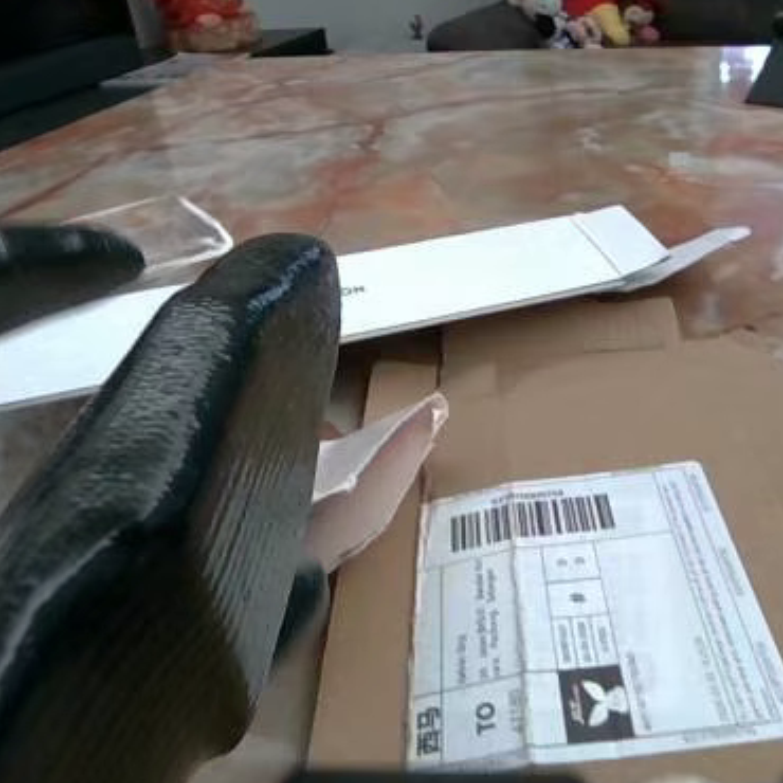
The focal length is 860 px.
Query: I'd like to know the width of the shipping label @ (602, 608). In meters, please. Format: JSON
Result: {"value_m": 0.091}
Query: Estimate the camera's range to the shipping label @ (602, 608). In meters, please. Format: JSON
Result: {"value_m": 0.230}
